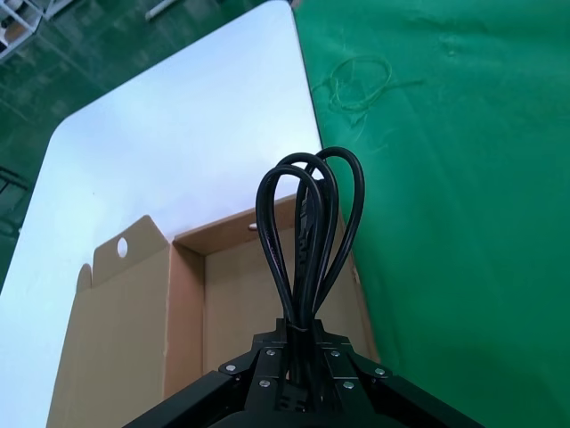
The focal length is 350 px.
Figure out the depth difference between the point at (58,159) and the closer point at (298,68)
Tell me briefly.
About 0.149 meters further away.
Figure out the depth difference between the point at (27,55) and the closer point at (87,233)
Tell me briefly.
About 2.531 meters further away.
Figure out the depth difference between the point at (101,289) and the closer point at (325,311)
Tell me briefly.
About 0.070 meters further away.
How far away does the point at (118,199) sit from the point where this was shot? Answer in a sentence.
I'd say 0.482 meters.
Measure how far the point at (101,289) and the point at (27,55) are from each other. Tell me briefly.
approx 3.627 meters
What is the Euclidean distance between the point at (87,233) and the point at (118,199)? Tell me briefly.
0.063 meters or so.
